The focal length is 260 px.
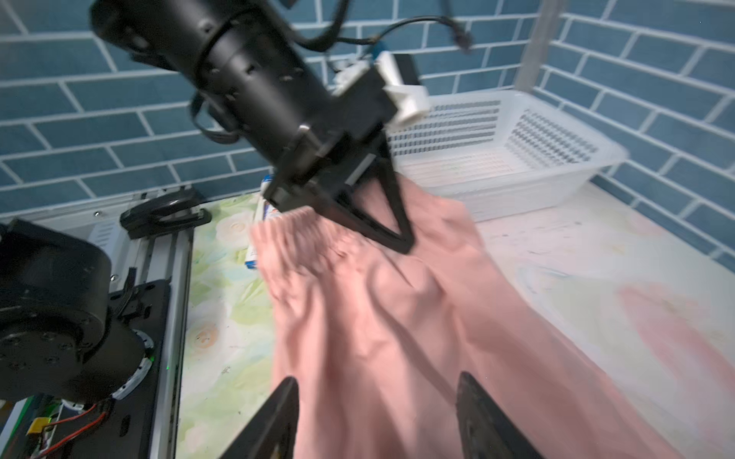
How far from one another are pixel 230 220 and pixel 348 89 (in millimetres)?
359

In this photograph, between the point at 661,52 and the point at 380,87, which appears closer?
the point at 380,87

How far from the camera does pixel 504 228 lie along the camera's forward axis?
0.422 m

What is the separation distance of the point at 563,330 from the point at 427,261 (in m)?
0.238

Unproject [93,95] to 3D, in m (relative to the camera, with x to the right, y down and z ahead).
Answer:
(-0.387, -0.186, 0.358)

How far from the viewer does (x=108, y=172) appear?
419mm

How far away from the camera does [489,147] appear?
1.943 ft

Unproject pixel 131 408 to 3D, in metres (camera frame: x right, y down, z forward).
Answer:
(-0.221, 0.146, 0.236)

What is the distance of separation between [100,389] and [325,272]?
24.2 centimetres

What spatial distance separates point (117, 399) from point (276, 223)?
25.0 cm

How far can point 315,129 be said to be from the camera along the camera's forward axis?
131 millimetres

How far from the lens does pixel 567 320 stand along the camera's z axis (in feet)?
1.034

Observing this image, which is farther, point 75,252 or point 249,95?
point 75,252

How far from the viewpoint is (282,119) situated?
0.141 metres

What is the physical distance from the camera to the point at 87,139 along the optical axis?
15.14 inches

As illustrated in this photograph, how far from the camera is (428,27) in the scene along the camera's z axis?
1.535 ft

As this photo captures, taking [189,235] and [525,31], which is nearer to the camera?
[189,235]
